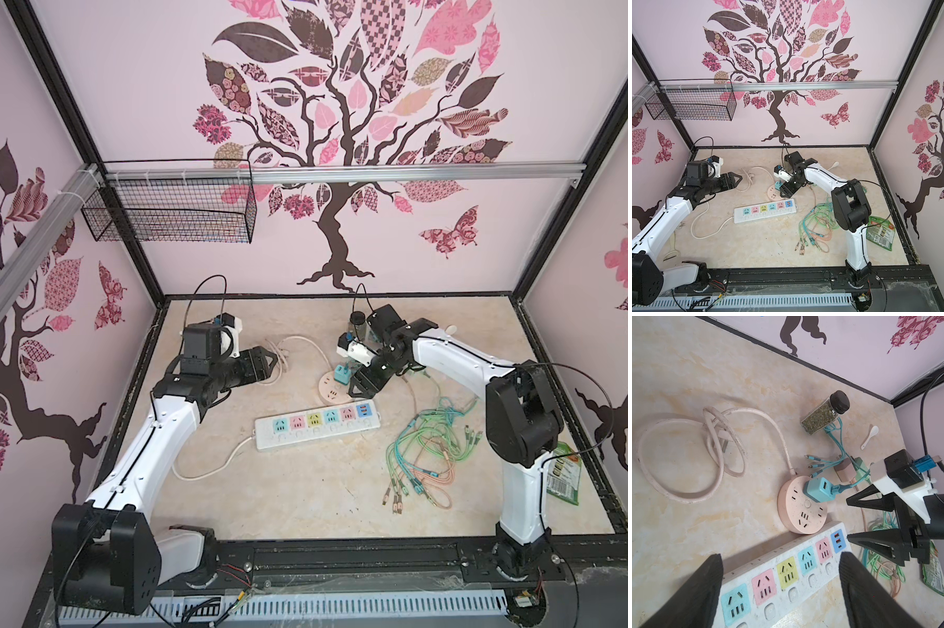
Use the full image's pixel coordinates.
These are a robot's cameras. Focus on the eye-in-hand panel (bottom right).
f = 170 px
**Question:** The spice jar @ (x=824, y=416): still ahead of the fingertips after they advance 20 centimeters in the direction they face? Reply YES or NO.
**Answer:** YES.

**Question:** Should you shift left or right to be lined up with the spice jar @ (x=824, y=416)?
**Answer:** Right.

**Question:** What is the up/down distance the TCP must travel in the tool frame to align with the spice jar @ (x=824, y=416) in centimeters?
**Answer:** Up: 0.9 centimeters.

